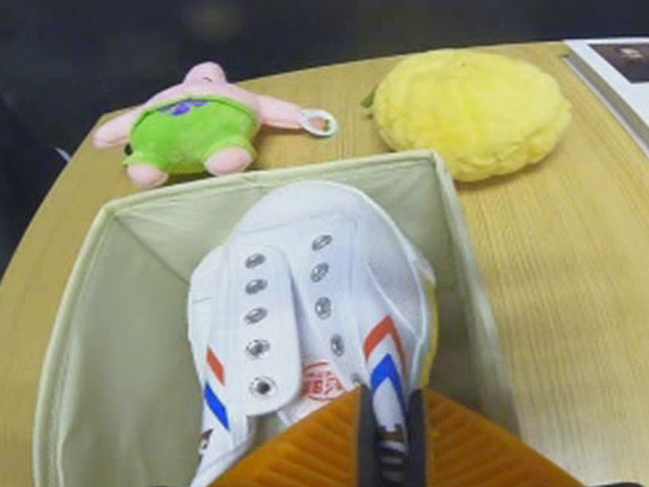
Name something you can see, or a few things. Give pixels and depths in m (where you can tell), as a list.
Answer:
- open beige fabric storage box (107, 343): 0.247 m
- yellow fluffy cushion (471, 109): 0.345 m
- white canvas shoe (311, 291)

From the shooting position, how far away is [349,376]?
0.14 meters

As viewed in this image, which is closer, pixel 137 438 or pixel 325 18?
pixel 137 438

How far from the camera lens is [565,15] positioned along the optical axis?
592mm

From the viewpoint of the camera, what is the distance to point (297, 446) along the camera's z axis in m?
0.11

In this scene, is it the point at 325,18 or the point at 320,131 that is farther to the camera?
the point at 325,18

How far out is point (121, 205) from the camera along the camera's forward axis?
277 millimetres

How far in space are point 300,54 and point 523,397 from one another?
64.4cm

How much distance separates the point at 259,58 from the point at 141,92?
0.765 feet

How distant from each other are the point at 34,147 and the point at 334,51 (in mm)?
690

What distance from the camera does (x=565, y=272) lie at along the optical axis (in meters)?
0.32

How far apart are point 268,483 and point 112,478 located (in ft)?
0.55

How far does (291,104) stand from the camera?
513 millimetres

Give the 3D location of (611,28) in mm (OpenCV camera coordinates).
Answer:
(437, -389, 595)

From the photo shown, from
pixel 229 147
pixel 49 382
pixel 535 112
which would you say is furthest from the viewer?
pixel 229 147

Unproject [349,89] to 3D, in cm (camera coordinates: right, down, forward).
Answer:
(2.7, -21.4, 56.6)

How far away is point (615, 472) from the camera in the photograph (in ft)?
0.71

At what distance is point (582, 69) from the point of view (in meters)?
0.48
